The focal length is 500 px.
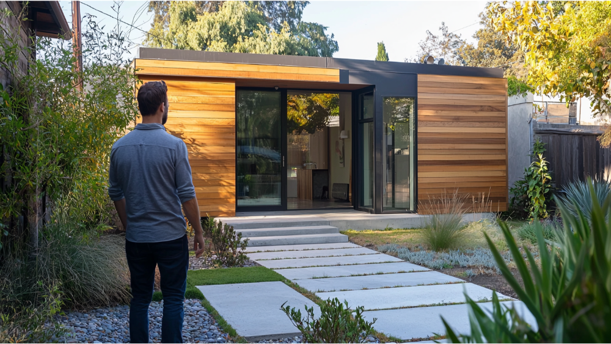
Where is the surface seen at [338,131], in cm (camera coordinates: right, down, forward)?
(82, -102, 1255)

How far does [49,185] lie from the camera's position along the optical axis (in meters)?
3.73

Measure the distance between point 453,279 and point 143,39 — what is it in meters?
4.36

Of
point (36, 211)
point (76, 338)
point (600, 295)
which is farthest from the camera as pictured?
point (36, 211)

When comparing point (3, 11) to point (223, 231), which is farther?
point (223, 231)

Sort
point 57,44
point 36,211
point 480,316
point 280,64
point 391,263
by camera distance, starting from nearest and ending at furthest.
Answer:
point 480,316
point 36,211
point 57,44
point 391,263
point 280,64

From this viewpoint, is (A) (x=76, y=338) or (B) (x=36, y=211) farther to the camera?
(B) (x=36, y=211)

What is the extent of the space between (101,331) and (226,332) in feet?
2.65

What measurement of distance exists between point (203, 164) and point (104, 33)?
3.71 m

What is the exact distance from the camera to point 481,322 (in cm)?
91

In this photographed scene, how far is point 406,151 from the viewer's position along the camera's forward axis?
9.64 meters

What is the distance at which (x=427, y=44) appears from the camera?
101 ft

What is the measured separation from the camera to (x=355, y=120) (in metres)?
10.2

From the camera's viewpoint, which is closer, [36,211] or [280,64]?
[36,211]

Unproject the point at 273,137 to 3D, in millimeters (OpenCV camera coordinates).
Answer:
(-618, -671, 9594)

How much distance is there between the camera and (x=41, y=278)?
11.2 ft

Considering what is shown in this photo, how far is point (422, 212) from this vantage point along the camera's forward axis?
9.48 m

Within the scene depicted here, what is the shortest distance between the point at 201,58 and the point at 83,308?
18.3 feet

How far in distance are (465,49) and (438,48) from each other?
3277 mm

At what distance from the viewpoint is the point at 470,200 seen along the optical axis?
9938mm

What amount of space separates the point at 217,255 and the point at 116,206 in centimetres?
314

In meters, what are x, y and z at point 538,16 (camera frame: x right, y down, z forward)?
(3.03, -2.03, 6.48)

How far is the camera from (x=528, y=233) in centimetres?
686
